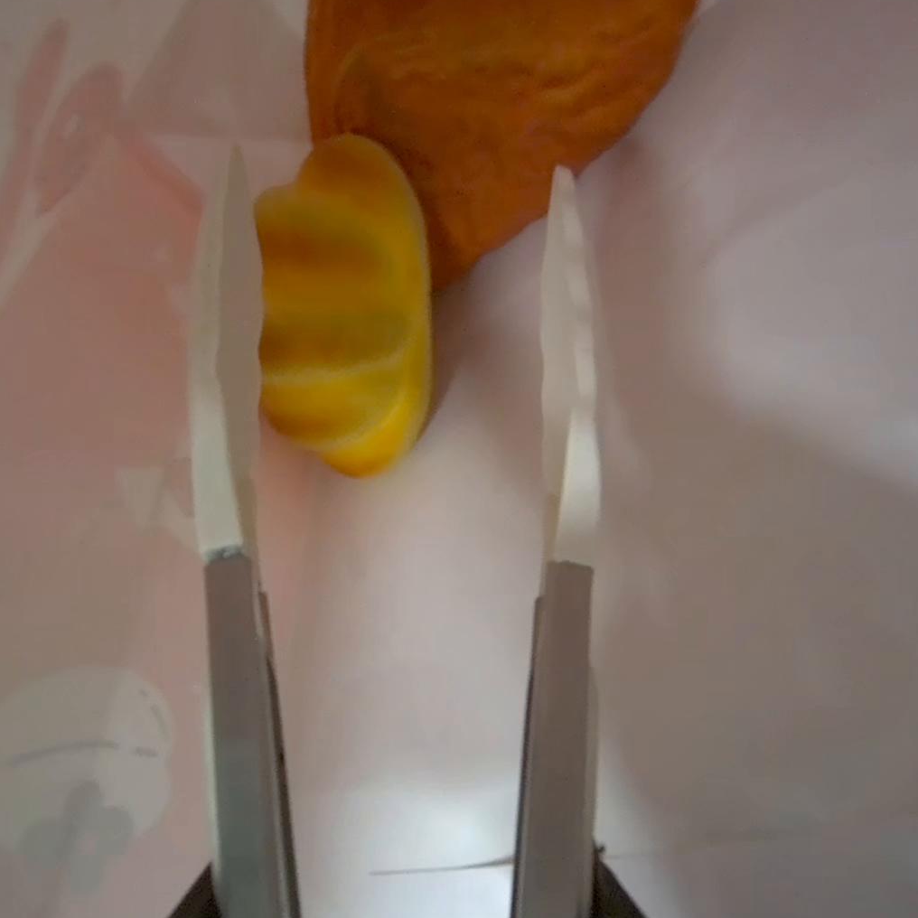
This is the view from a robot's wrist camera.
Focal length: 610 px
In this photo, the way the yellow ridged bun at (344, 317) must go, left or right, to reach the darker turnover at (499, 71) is right.
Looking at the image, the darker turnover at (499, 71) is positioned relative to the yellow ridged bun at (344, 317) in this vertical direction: up.
